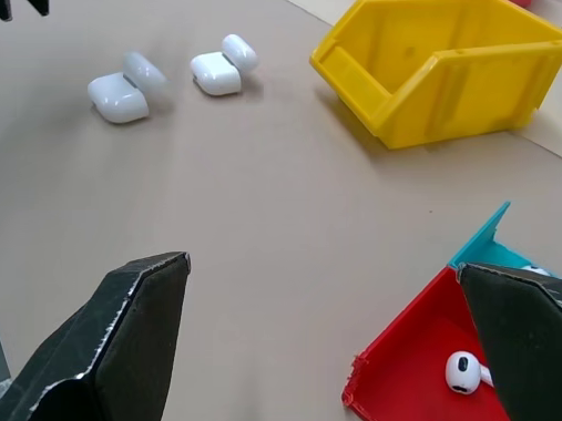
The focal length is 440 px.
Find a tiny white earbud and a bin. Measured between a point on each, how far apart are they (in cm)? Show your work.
Tiny white earbud: pixel (463, 369), depth ≈ 19.3 cm
Bin: pixel (449, 64), depth ≈ 28.6 cm
Gap across the image ≈ 17.4 cm
Depth gap = 28.6 - 19.3 = 9.3 cm
Distance = sqrt(gap across the image^2 + depth gap^2) = sqrt(17.4^2 + 9.3^2) = 19.7 cm
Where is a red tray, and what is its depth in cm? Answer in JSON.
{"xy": [397, 390], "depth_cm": 19.3}
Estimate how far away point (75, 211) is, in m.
0.257
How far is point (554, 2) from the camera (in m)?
0.639
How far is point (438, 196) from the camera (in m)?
0.299
